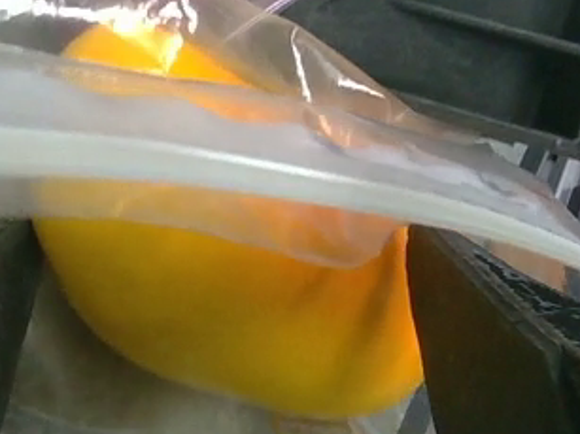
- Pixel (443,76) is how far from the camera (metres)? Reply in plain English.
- Pixel (443,76) is at a depth of 0.175 m.
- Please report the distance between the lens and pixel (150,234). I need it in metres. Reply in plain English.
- The camera sees pixel (150,234) at a depth of 0.134 m.
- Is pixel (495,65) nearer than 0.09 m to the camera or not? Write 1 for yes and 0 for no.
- 0
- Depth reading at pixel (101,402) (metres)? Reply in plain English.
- The z-distance from the camera to pixel (101,402) is 0.164 m.
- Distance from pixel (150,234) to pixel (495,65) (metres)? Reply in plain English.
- A string stretched from pixel (495,65) to pixel (150,234) would measure 0.095 m.
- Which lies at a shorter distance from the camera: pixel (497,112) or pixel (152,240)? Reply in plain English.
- Between pixel (497,112) and pixel (152,240), the one that comes first in depth is pixel (152,240).
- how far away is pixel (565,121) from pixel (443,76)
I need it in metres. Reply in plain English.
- As the crow flies, pixel (443,76) to pixel (565,121) is 0.030 m.
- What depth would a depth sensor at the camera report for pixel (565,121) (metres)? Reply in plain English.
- As far as I can tell, pixel (565,121) is 0.174 m from the camera.
